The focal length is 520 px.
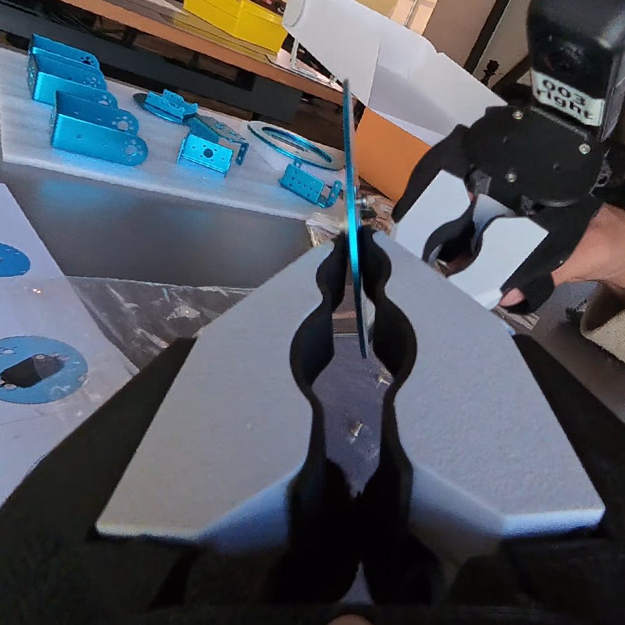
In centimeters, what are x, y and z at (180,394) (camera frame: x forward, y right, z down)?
(8.6, -2.0, 1.2)

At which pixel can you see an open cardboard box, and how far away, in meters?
(385,148), 0.671 meters

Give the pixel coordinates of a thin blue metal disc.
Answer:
(351, 175)

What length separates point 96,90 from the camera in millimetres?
469

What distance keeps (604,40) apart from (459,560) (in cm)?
20.2

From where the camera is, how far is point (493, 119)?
0.887 feet

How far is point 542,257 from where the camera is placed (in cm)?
23.9

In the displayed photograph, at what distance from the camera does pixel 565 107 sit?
250 millimetres

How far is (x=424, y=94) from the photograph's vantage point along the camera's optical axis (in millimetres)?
1010

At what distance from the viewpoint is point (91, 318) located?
258 millimetres

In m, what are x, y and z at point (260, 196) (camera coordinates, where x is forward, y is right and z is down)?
(0.476, -0.044, -0.108)

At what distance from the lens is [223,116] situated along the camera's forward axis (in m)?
0.67

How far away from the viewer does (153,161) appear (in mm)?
442

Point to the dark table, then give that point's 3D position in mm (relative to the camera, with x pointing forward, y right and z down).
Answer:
(156, 229), at (357, -101, -57)
